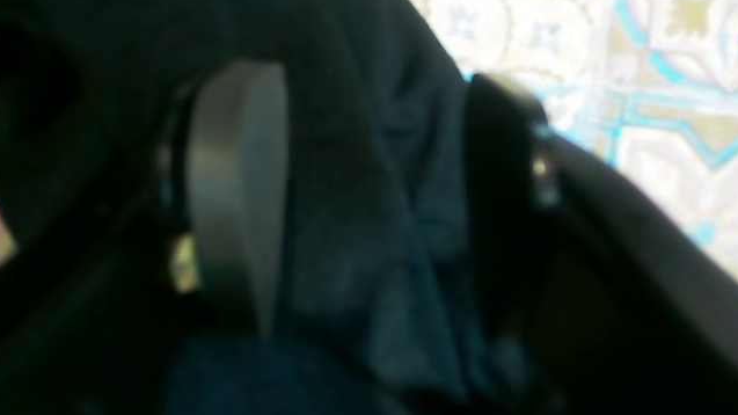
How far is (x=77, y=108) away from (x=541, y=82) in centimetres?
14.5

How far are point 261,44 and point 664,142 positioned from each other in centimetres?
13.5

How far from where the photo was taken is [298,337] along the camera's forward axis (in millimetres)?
182

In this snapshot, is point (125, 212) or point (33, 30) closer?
point (125, 212)

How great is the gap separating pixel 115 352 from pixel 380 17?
0.148 metres

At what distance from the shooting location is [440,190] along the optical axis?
7.87 inches

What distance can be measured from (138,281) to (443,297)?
0.402ft

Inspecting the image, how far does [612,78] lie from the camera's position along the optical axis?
20.9 centimetres

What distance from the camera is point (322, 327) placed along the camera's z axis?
0.181 m

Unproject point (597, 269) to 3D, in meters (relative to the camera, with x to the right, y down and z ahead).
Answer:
(0.026, 0.007, 0.074)

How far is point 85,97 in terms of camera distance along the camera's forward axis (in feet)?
0.594

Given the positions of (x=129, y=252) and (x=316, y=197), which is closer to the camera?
(x=129, y=252)

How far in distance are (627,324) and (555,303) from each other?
0.052ft

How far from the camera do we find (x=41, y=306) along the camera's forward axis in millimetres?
66

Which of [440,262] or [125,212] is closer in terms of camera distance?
[125,212]

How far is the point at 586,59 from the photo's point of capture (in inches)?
8.21

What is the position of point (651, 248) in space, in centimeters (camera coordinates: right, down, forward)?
(3.1, 0.4, 7.2)

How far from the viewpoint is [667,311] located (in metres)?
0.064

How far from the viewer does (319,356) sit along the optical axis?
183 millimetres

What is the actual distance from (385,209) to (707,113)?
0.118 metres

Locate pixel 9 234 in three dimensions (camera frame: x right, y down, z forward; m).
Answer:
(-0.110, 0.008, 0.194)
